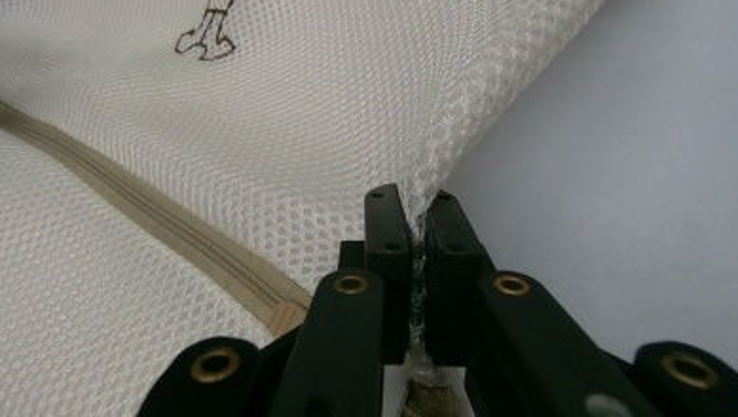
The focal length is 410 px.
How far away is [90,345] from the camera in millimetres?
135

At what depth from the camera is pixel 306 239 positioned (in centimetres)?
12.7

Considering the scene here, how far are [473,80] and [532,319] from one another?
2.56 inches

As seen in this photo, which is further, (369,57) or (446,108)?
(369,57)

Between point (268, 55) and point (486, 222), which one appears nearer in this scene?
point (486, 222)

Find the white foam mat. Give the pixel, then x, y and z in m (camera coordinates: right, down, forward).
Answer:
(653,167), at (0.094, -0.014, 0.135)

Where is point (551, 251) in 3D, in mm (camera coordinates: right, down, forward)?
(56, 13, 127)

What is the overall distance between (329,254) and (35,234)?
14.2 centimetres

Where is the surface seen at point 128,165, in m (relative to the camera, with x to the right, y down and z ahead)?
(-0.108, -0.019, 0.185)

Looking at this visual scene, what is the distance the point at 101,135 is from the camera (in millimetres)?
201

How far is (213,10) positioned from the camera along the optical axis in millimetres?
221

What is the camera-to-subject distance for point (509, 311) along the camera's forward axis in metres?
0.06

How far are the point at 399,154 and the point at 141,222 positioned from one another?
10.7 centimetres

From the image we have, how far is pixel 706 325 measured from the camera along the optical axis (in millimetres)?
108

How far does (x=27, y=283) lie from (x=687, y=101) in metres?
0.26

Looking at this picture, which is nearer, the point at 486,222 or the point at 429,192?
the point at 429,192

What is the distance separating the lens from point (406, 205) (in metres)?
0.10

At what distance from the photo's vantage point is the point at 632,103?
5.92 inches

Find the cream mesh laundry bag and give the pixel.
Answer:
(255, 120)
